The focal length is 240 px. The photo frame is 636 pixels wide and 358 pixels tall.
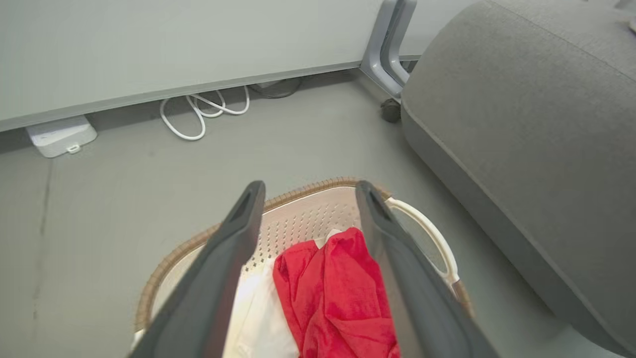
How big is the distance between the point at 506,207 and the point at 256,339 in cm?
41.5

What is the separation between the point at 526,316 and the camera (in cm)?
40.2

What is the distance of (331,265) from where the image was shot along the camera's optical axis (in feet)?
1.066

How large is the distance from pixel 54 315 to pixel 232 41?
0.505m

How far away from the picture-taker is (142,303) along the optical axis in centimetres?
19.7

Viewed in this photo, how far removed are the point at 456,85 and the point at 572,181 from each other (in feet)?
0.682

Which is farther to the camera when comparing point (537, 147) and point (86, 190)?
point (86, 190)

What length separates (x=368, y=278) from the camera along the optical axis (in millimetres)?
316

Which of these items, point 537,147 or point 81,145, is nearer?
point 537,147

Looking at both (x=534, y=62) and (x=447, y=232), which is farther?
(x=447, y=232)

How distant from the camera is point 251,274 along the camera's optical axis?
1.149ft

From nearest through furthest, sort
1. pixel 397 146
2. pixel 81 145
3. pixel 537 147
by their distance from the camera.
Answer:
pixel 537 147 → pixel 81 145 → pixel 397 146

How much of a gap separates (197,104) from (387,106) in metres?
0.471

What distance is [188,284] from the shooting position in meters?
0.061

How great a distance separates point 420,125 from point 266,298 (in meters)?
0.413

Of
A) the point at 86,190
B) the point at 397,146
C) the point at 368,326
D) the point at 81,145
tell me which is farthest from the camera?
the point at 397,146

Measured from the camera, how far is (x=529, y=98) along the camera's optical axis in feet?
1.022

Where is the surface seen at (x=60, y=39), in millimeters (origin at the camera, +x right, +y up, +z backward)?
(-373, 193, -325)

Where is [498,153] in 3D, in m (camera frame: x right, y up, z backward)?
(0.276, 0.028, -0.362)

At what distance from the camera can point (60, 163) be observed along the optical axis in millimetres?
419

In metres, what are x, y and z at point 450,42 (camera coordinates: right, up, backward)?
(0.223, 0.217, -0.396)

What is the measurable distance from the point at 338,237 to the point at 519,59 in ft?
1.138

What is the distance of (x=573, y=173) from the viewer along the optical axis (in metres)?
0.286
